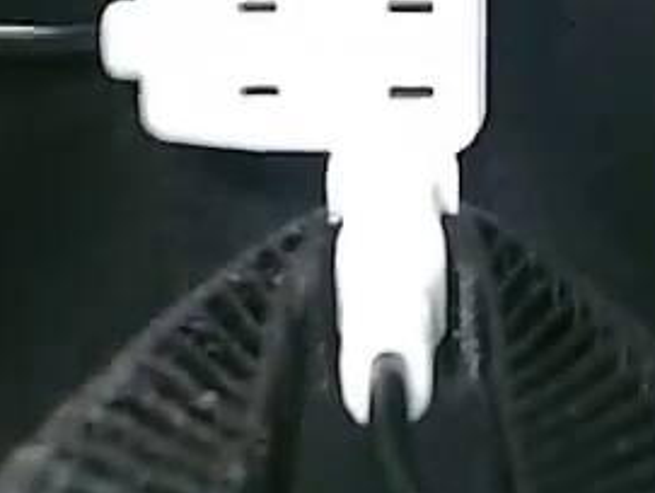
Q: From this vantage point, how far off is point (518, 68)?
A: around 169 mm
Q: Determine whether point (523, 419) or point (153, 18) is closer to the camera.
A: point (523, 419)
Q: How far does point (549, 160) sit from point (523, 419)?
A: around 81 mm
